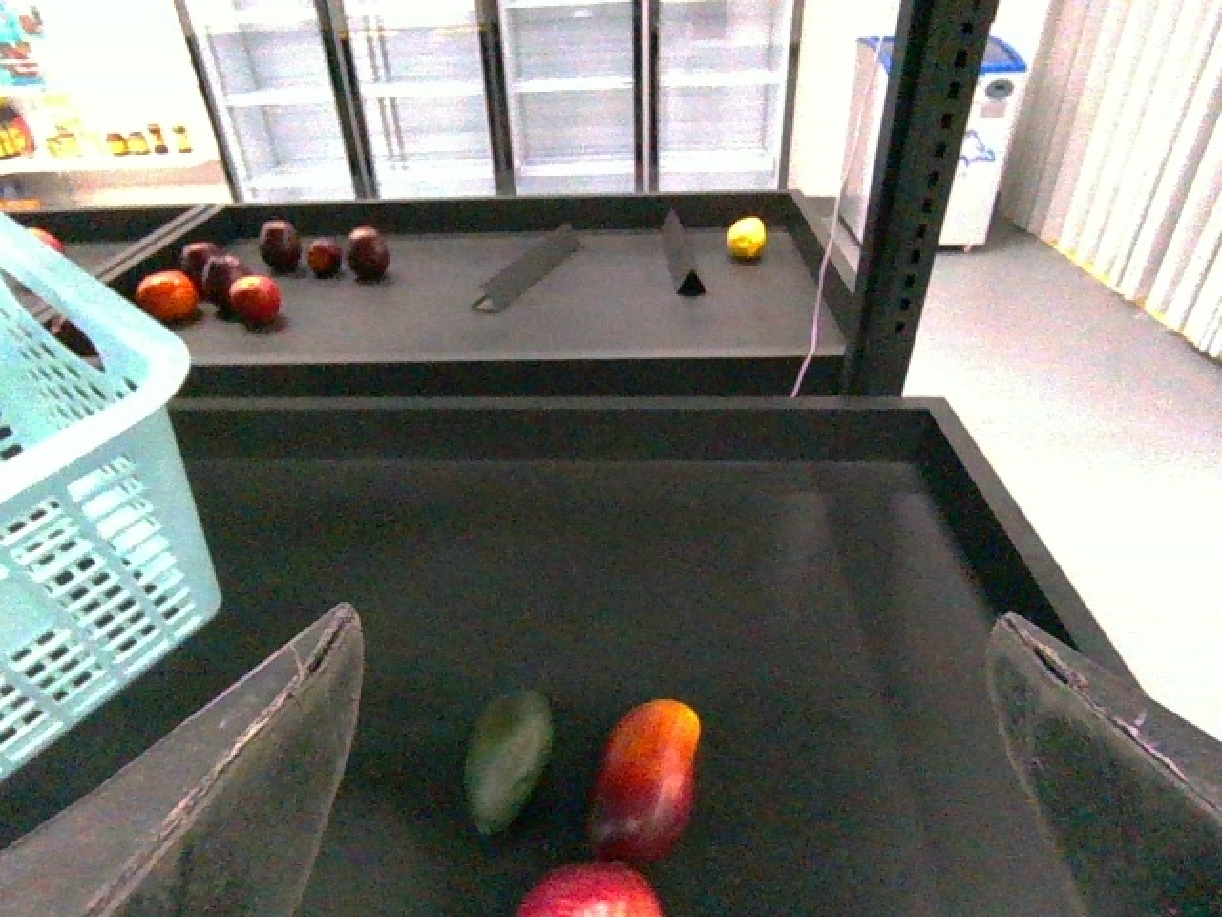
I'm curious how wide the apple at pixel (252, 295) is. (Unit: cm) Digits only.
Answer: 7.2
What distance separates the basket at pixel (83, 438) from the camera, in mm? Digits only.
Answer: 302
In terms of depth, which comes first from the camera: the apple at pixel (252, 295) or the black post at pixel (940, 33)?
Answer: black post
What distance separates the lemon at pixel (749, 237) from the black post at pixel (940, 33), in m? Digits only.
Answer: 0.726
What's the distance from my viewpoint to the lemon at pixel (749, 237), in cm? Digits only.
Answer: 136.2
